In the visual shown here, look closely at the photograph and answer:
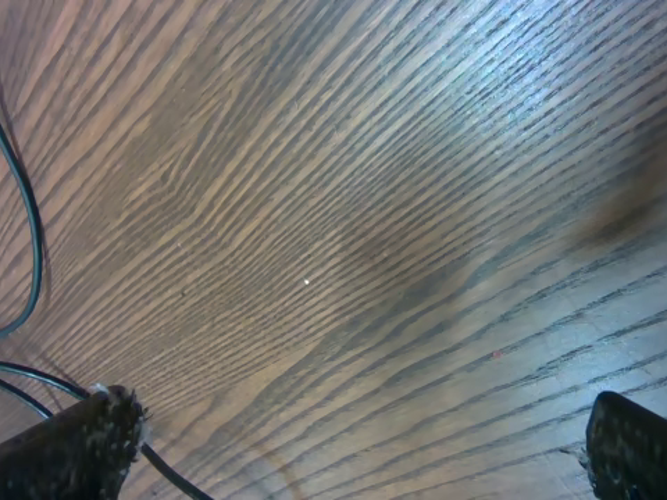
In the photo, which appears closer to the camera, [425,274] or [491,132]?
[491,132]

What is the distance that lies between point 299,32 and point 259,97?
1.03 inches

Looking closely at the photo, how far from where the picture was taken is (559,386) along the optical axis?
5.47 inches

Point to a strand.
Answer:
[24, 192]

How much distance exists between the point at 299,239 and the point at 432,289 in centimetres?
5.2

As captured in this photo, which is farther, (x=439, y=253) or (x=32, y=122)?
(x=32, y=122)

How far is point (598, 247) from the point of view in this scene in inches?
4.69

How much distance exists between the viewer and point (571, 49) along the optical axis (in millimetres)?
106

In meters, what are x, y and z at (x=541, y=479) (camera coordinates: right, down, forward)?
(0.074, 0.082, 0.154)

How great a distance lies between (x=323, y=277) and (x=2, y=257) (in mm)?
216

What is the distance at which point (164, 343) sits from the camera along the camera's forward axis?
0.23m

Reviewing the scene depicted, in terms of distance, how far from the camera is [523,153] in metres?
0.12

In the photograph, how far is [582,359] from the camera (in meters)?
0.13

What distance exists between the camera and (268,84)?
0.15m

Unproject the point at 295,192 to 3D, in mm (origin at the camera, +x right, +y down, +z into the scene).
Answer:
(-13, -20, 161)

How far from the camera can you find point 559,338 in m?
0.13

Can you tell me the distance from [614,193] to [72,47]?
0.20m

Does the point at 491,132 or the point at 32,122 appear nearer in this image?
the point at 491,132
